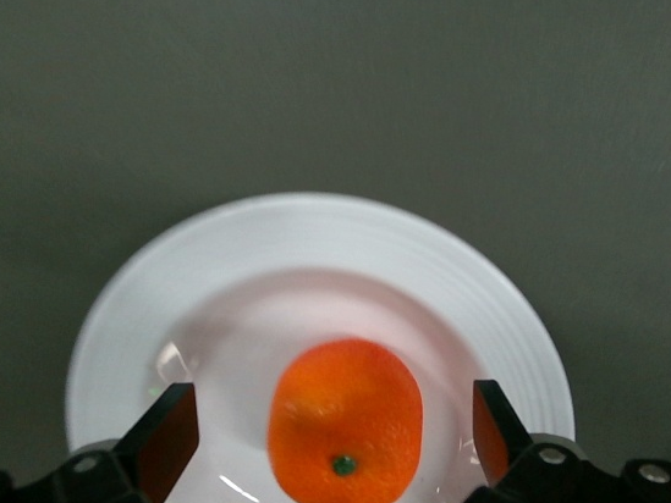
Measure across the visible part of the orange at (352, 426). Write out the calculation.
Actual size ≈ 5.9 cm
Opposite edges: (269, 426), (422, 426)
Size in pixels = 422 − 269 = 153 px
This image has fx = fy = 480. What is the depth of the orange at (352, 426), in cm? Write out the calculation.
Distance from the camera = focal length × actual size / size in pixels = 480 × 5.9 / 153 = 18.5 cm
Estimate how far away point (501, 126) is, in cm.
21.0
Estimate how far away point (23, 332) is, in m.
0.244
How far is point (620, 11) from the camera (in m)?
0.199
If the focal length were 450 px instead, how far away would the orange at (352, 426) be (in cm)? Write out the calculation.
Distance from the camera = focal length × actual size / size in pixels = 450 × 5.9 / 153 = 17.4 cm
